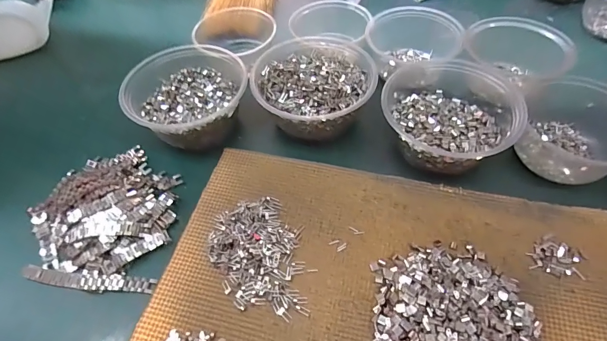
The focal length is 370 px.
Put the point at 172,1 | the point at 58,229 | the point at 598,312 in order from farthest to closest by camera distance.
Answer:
the point at 172,1 > the point at 58,229 > the point at 598,312

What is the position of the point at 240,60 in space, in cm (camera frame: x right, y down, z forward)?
(-7.3, -12.8, 43.2)

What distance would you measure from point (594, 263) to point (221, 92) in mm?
406

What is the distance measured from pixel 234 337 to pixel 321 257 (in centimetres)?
9.8

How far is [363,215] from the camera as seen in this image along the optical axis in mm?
360

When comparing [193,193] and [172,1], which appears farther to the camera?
[172,1]

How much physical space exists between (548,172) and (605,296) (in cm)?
12.5

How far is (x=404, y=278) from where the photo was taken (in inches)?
12.08

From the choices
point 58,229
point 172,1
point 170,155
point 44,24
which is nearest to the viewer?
point 58,229

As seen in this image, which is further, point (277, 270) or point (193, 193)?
point (193, 193)

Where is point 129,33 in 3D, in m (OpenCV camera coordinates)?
(-0.307, -0.241, 0.655)

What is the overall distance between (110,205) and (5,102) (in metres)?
0.275

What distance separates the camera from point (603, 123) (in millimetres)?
410

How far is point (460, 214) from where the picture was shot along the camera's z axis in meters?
0.356

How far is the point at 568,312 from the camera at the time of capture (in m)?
0.296

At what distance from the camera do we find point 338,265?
0.330 meters

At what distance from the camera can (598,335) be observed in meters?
0.283

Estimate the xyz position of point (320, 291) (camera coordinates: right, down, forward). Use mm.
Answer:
(15, 103, 316)

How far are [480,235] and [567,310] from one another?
84 mm

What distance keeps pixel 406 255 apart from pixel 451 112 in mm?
173

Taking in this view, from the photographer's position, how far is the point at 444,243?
1.111 ft

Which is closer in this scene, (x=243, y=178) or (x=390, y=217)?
(x=390, y=217)

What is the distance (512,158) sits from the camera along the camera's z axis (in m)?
0.395
